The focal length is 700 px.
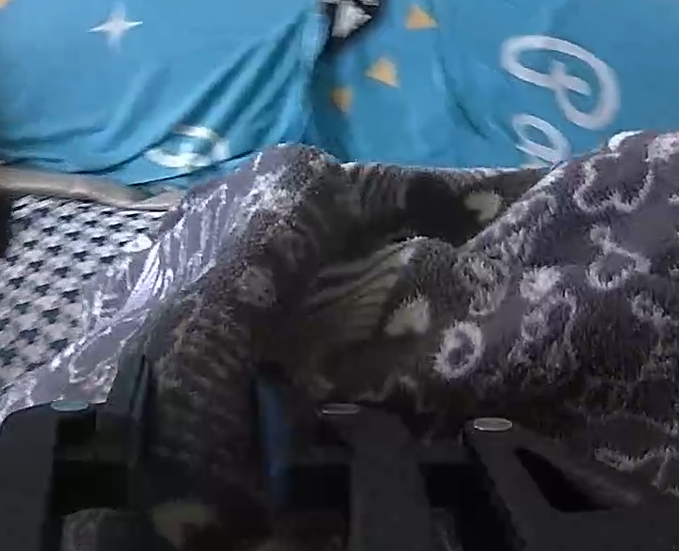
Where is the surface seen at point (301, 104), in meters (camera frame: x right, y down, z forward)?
(-0.025, -0.120, 0.493)

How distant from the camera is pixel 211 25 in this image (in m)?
0.511

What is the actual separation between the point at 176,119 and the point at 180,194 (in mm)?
59

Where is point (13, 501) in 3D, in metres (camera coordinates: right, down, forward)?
(-0.032, 0.024, 0.065)

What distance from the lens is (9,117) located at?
580mm

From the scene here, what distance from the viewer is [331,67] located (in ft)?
1.586

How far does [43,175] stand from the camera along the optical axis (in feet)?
1.851

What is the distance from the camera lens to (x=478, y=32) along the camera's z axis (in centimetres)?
45.3

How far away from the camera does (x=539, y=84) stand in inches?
17.55

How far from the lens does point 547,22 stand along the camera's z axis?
1.439 ft

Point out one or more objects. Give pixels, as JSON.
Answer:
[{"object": "fuzzy grey fleece garment", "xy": [660, 271]}]

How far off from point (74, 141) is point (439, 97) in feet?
1.006

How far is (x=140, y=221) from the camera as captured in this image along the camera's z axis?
504mm

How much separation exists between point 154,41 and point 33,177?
6.24 inches

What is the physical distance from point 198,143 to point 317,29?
127 millimetres
